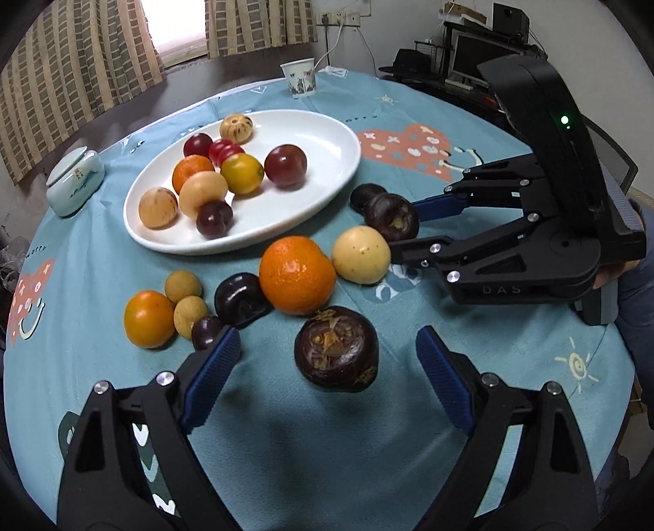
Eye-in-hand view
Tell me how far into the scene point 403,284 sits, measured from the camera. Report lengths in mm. roughly 166mm
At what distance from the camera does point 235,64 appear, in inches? roughly 31.2in
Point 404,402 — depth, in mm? roughly 116mm
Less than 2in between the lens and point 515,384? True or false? false
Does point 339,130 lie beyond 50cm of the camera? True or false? false
